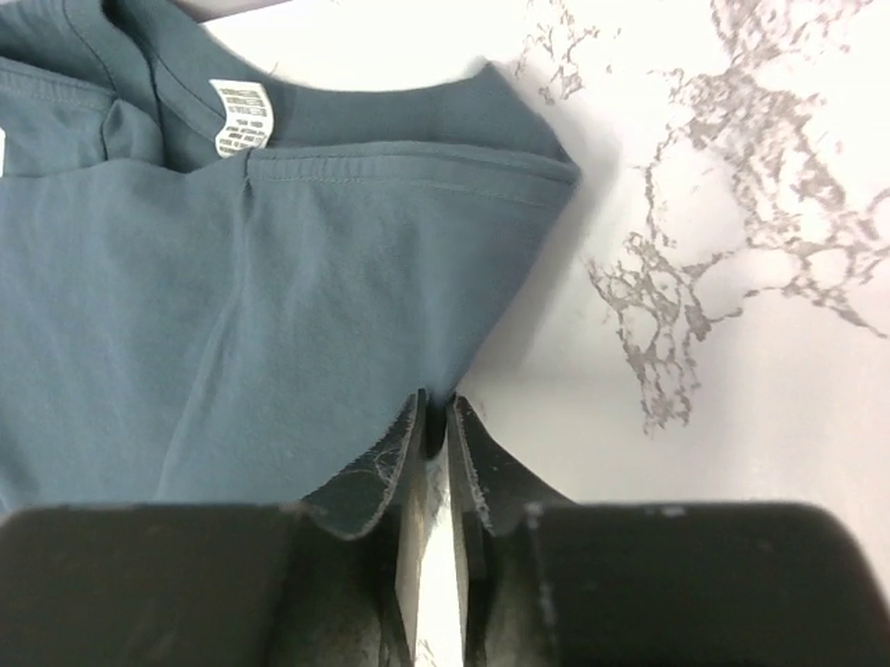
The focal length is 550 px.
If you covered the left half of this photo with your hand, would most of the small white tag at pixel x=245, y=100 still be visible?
No
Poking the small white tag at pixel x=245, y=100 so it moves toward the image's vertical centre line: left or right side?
Left
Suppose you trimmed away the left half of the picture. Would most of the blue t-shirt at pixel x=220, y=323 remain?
No
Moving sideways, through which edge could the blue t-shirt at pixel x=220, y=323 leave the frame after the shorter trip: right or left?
Left
